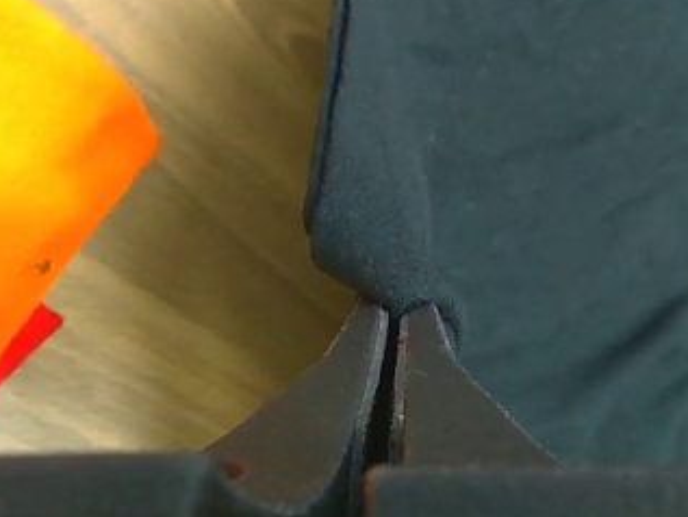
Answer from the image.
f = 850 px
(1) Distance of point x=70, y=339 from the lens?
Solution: Estimated at 237 mm.
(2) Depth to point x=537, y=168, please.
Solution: 319 mm or so.
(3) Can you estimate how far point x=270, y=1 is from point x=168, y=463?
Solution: approx 238 mm
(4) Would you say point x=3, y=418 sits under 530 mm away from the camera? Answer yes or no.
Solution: yes
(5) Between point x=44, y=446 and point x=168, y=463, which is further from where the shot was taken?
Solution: I think point x=44, y=446.
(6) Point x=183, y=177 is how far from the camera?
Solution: It's 249 mm away.
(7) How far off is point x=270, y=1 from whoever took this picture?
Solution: The depth is 258 mm.
